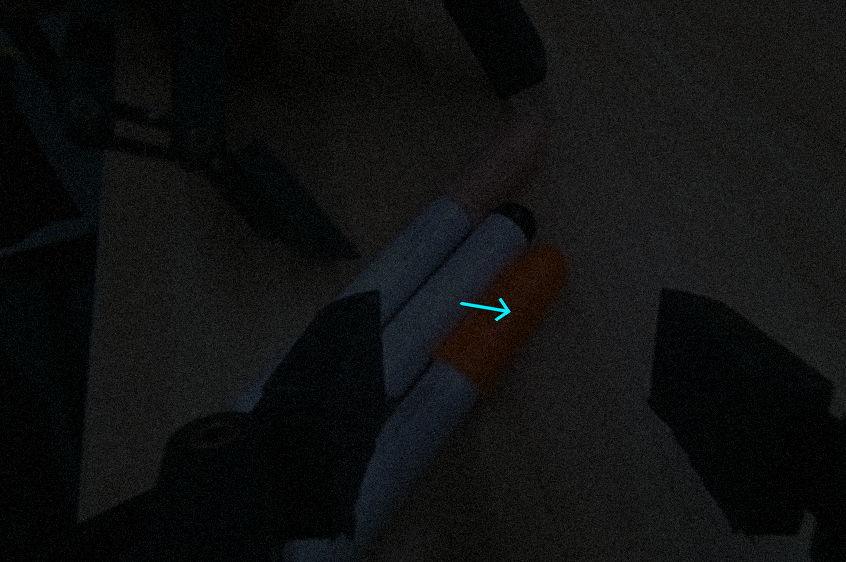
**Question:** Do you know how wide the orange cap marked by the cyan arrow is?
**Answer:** I'd estimate 0.6 in.

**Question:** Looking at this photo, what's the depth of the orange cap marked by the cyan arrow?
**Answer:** I'd say 5.4 in.

